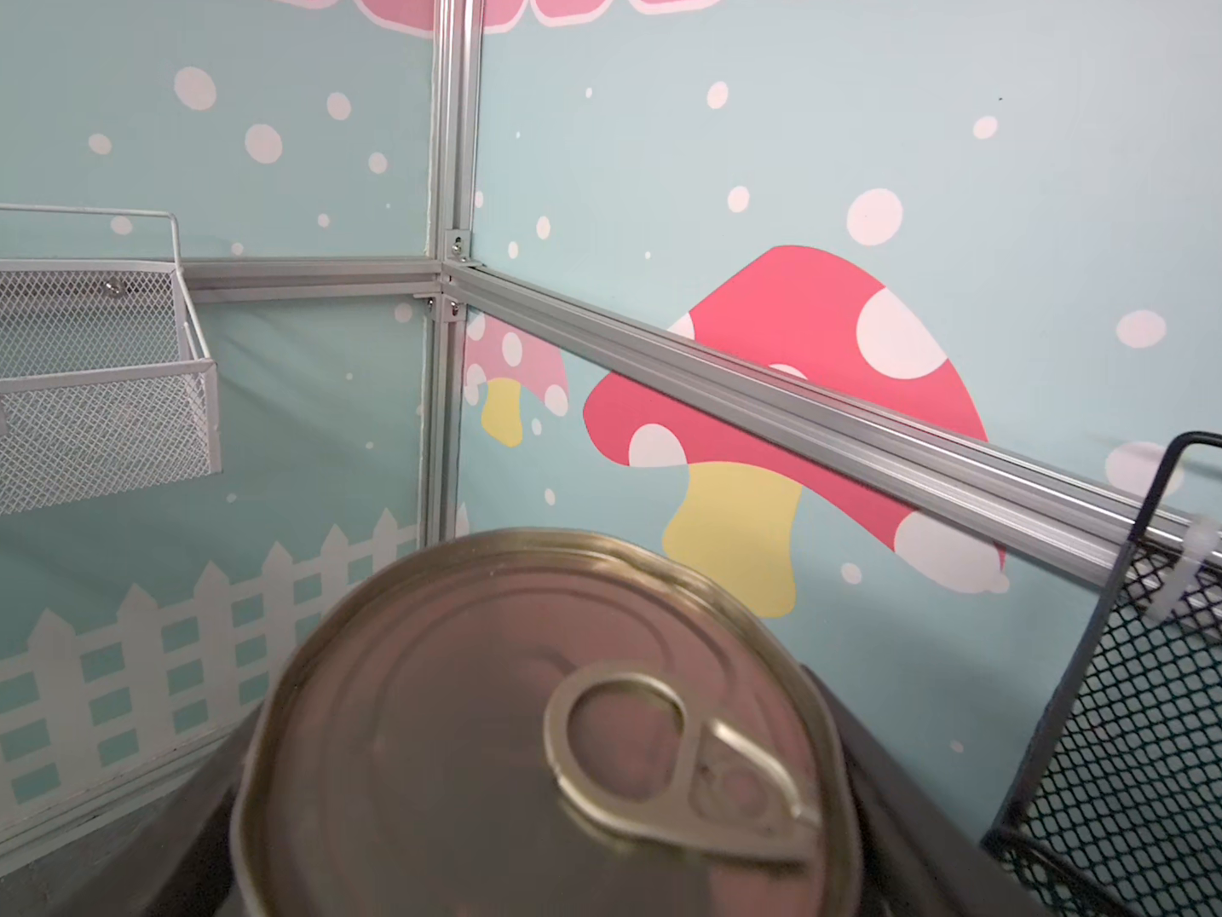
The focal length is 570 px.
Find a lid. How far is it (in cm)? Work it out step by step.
Pixel: (543, 734)
Edge pixels: (259, 725), (829, 721)
Apparent size = √((829 − 259)² + (725 − 721)²) = 570 px
Physical size ≈ 7.5 cm
Distance from the camera = focal length × physical size / apparent size = 570 × 7.5 / 570 = 7.5 cm
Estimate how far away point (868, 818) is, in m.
0.07
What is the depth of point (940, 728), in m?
0.31
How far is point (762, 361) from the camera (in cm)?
36.5
